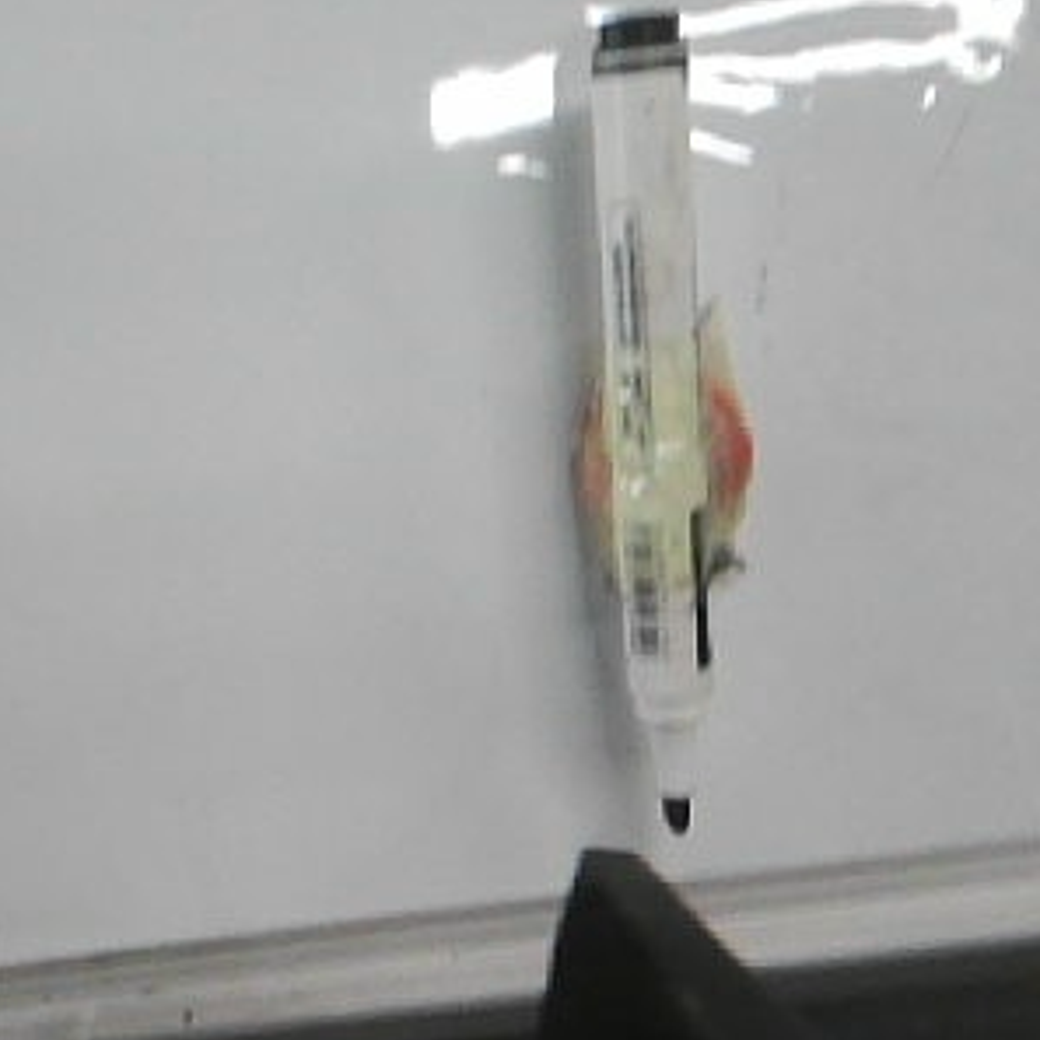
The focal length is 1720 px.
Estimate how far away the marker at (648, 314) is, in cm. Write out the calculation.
Actual span ≈ 14.0 cm
Opposite edges: (633, 16), (674, 827)
Span in pixels = √((674 - 633)² + (827 - 16)²) = 812 px
Distance from the camera = focal length · actual span / span in pixels = 1720 · 14.0 / 812 = 29.7 cm
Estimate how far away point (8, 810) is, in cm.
32.5
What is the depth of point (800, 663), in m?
0.32
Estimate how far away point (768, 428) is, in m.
0.31
